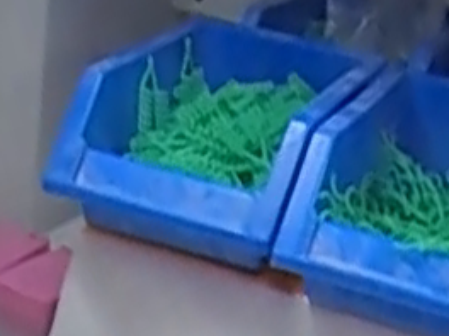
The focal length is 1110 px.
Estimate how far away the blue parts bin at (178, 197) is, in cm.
61.8
